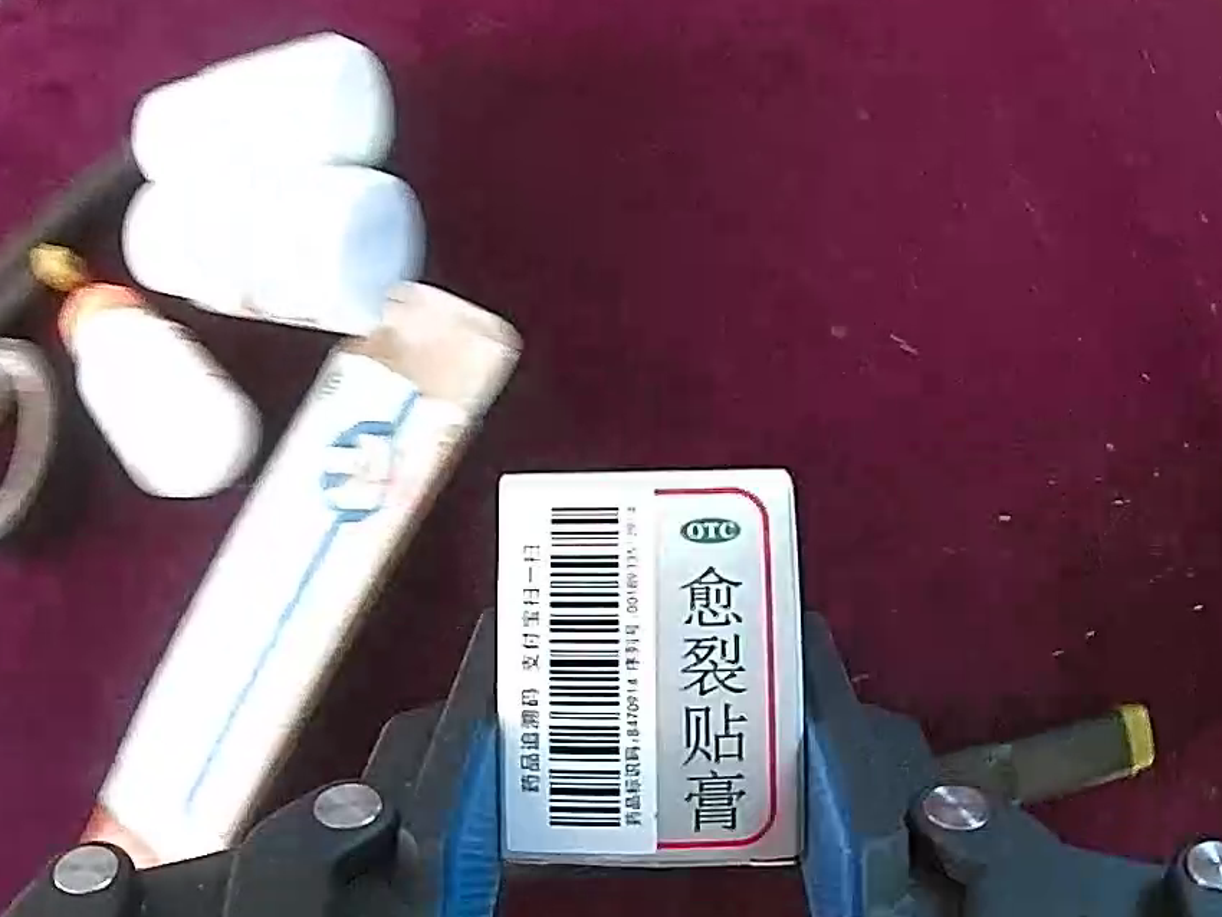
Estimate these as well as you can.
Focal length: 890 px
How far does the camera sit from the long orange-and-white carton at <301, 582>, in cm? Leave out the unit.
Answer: 15.3
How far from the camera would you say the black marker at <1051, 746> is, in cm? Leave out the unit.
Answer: 12.9
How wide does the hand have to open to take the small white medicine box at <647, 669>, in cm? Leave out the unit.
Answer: 3.4
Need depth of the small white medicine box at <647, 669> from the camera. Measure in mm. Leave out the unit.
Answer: 94
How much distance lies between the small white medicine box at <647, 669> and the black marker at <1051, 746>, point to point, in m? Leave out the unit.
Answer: 0.080
